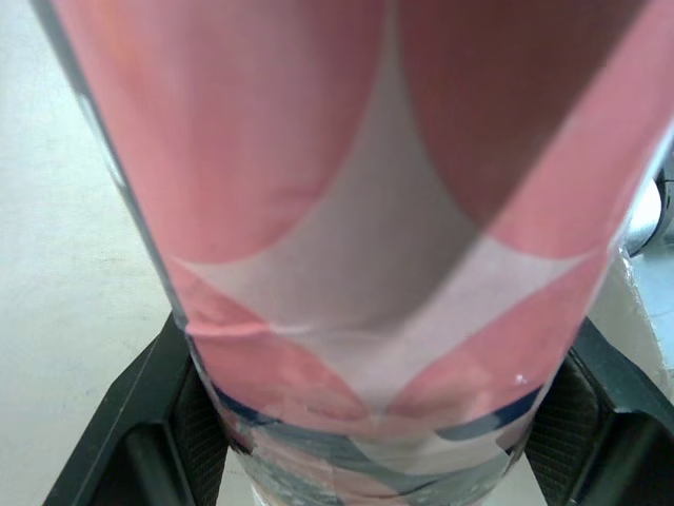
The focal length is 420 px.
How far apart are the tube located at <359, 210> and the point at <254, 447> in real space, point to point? Roughly 0.042 m in a straight line.
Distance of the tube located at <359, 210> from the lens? About 0.047 m.
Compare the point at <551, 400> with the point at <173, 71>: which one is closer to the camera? That would be the point at <173, 71>.
